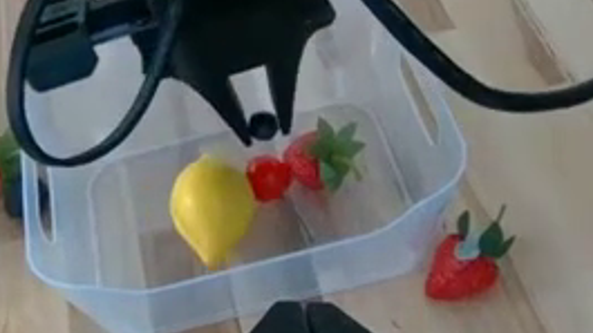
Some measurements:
How far away does the strawberry at (464, 260) sit from the point where this was shot?
a: 34.8 cm
b: 65.0 cm
a
Let's figure out how wide the lemon at (211, 195) is.
a: 4.4 cm
b: 7.1 cm
a
Please estimate how far the small red fruit at (271, 175) lies from the strawberry at (464, 260).
a: 5.4 cm
b: 11.1 cm
c: 47.6 cm
d: 23.0 cm
b
